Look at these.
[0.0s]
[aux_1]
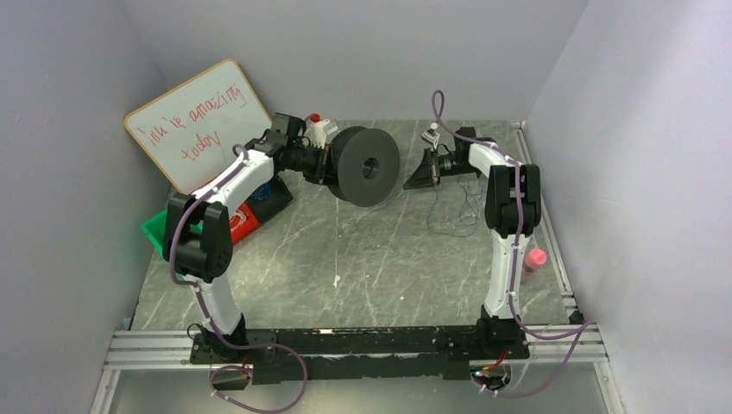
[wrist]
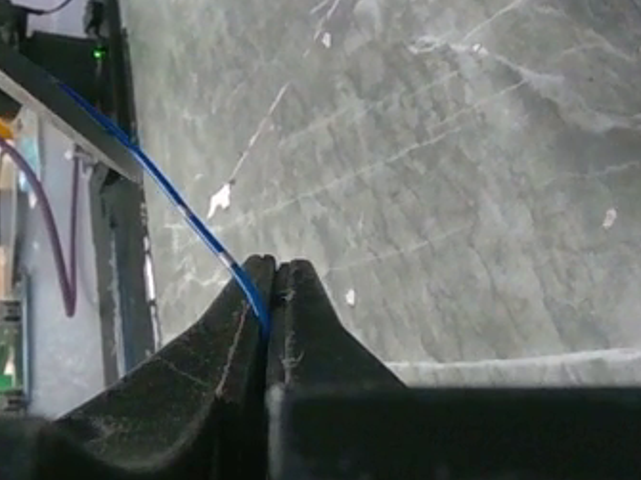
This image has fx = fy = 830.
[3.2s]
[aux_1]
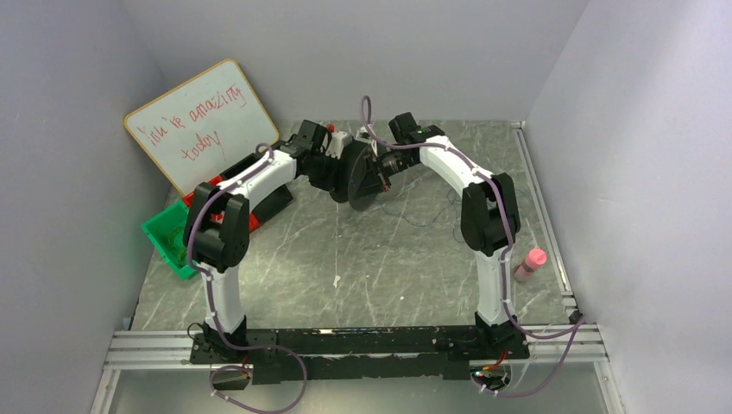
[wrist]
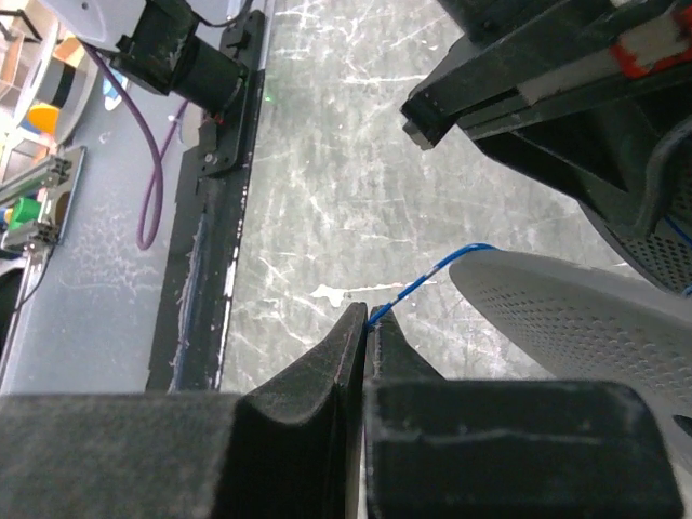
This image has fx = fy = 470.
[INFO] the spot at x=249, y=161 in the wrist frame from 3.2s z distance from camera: 19.4 inches
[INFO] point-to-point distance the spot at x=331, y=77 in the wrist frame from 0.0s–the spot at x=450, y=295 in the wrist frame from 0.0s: 4.9 inches
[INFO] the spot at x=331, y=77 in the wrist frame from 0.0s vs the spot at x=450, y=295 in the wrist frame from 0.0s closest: the spot at x=450, y=295 in the wrist frame from 0.0s
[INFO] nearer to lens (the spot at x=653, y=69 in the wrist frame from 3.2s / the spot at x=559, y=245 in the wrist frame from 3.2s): the spot at x=653, y=69 in the wrist frame from 3.2s
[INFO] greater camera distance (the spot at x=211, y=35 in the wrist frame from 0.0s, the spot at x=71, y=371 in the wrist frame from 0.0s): the spot at x=71, y=371 in the wrist frame from 0.0s
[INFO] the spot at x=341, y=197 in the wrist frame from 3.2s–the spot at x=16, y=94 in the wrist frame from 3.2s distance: 105.0 inches
